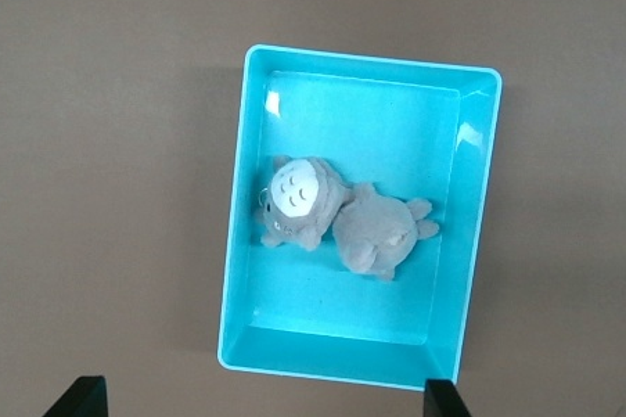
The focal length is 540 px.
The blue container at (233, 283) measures 24.5 centimetres across.
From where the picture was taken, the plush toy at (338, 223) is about 56.9 centimetres away.
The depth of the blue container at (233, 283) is 56.0 centimetres.
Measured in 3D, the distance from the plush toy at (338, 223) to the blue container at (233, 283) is 12.7 centimetres.
